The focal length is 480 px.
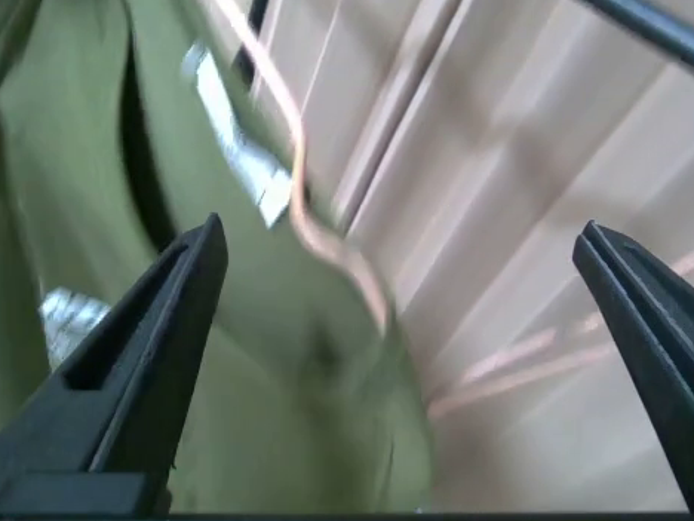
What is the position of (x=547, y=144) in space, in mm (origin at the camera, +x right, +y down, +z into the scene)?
(245, -141, 572)

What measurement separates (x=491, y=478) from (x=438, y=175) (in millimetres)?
589

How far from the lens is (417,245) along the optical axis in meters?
0.80

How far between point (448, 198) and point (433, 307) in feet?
0.67

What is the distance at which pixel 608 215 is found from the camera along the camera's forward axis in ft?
1.85

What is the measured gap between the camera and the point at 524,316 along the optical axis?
0.70m

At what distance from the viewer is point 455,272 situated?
29.73 inches

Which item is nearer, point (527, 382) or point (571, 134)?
point (571, 134)

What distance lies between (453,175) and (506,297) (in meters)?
0.20

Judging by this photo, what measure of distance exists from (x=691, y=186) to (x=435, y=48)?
13.46 inches

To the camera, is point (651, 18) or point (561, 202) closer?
point (651, 18)

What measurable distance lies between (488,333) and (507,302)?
0.245 ft

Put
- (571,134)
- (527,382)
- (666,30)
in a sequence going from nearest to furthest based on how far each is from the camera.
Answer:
(666,30) → (571,134) → (527,382)

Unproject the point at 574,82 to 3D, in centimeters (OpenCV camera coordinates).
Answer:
(25.3, -19.8, 51.8)

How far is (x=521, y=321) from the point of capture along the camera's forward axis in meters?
0.71

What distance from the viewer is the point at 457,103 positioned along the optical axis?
631 mm

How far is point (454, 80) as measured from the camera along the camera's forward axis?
2.022 ft

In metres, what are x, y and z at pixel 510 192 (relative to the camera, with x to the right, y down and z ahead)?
(0.220, -0.091, 0.633)

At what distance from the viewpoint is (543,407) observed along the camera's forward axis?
754 mm

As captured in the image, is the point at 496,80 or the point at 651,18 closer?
the point at 651,18

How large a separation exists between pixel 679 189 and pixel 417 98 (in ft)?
1.13

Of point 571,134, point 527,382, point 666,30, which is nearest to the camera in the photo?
point 666,30

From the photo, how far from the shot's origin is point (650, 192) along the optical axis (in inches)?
20.48
